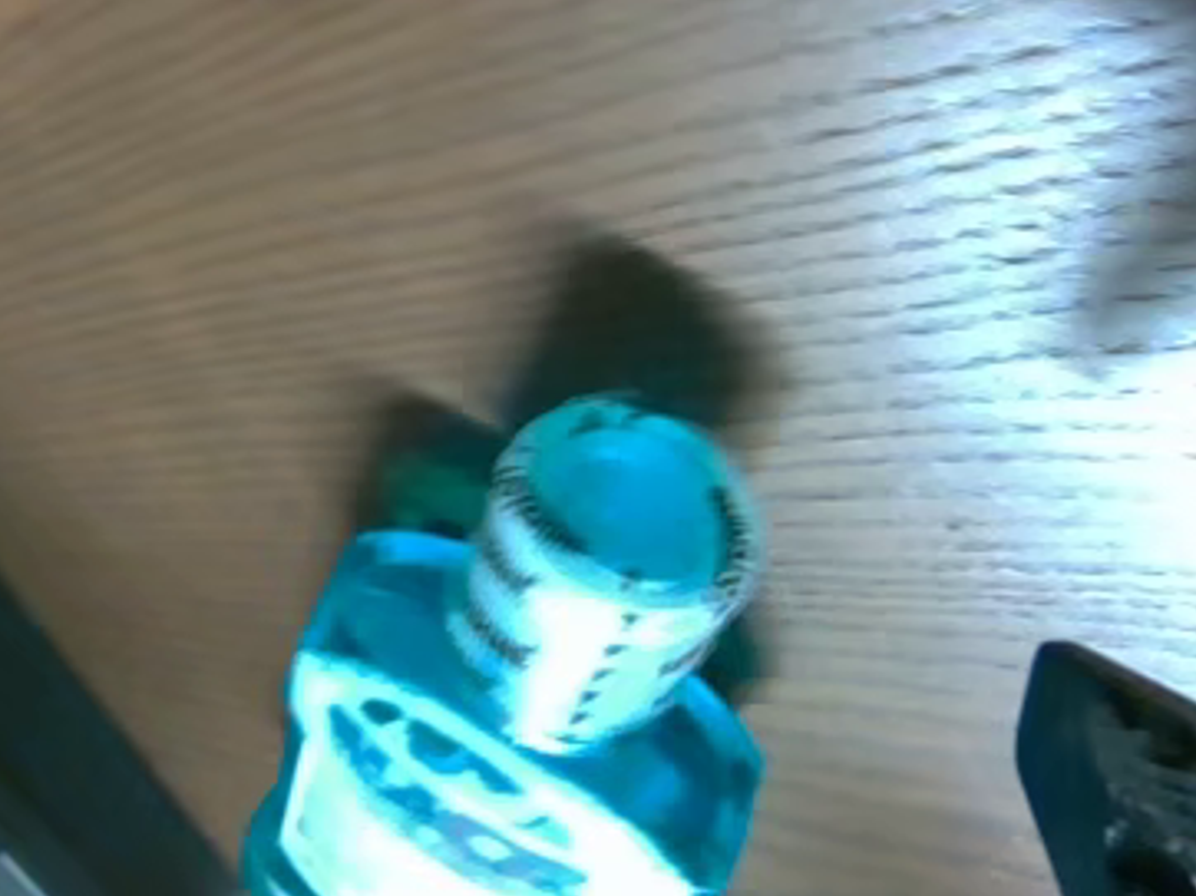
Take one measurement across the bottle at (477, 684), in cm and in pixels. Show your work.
Actual span ≈ 6.1 cm
Edges: (289, 684), (705, 684)
Apparent span = 705 - 289 = 416 px
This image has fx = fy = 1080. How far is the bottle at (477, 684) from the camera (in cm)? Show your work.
Distance from the camera = focal length * actual span / apparent span = 1080 * 6.1 / 416 = 15.8 cm
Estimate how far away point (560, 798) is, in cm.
13.9
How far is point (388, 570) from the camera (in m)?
0.16
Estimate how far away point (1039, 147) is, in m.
0.10
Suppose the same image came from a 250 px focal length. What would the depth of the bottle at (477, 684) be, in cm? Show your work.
Distance from the camera = focal length * actual span / apparent span = 250 * 6.1 / 416 = 3.7 cm
